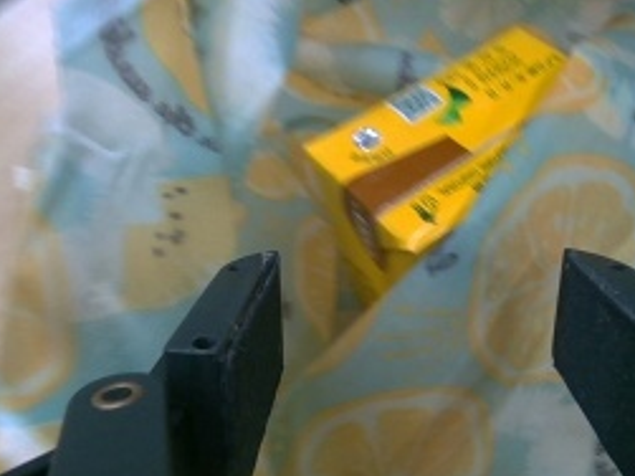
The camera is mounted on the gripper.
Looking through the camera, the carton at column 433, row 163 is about 116 millimetres away.
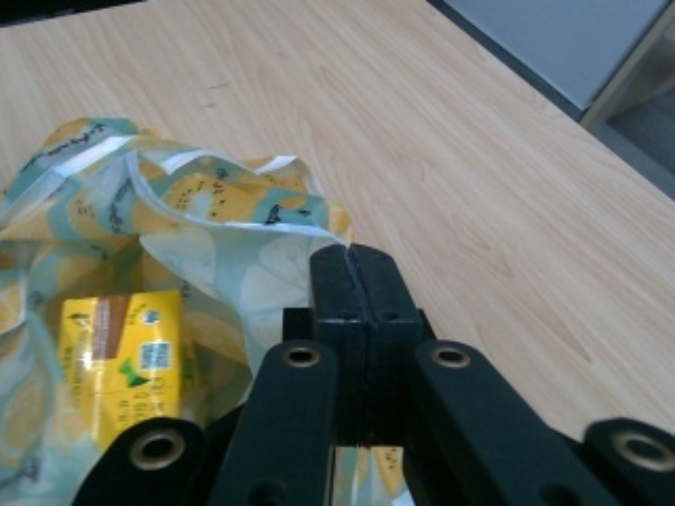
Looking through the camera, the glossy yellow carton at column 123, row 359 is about 146 millimetres away.
